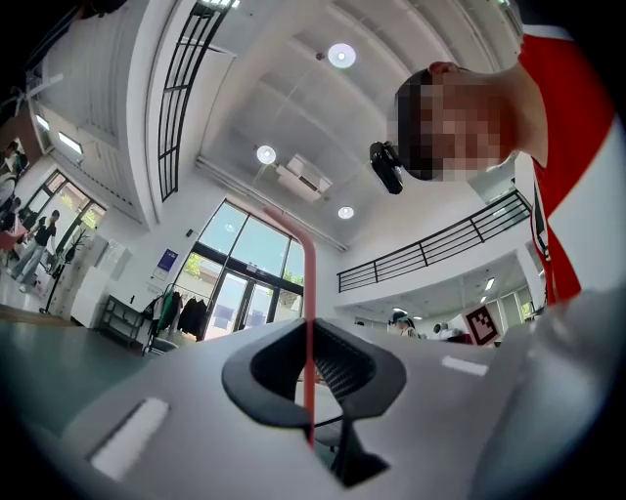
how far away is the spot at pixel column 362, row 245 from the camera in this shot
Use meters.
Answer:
5.46 meters
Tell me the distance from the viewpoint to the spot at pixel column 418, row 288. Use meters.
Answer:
3.23 meters
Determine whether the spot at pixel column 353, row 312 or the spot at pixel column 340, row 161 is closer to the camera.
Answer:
the spot at pixel column 340, row 161
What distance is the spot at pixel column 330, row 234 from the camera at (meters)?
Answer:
6.10 meters
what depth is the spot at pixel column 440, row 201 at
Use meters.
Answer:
3.55 meters
